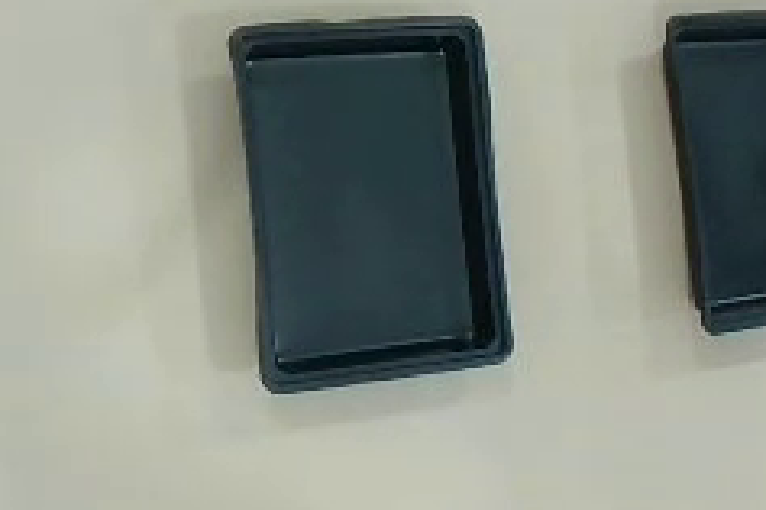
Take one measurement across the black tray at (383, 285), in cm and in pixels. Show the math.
Actual size ≈ 18.8 cm
Edge pixels: (355, 24), (387, 374)
Size in pixels = √((387 − 355)² + (374 − 24)²) = 351 px
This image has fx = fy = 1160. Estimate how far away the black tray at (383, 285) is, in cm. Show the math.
Distance from the camera = focal length × actual size ÷ size in pixels = 1160 × 18.8 ÷ 351 = 62.1 cm
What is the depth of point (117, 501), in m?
0.602
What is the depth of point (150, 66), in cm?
59.7
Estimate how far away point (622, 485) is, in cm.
68.9
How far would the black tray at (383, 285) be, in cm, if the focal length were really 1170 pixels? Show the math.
Distance from the camera = focal length × actual size ÷ size in pixels = 1170 × 18.8 ÷ 351 = 62.7 cm
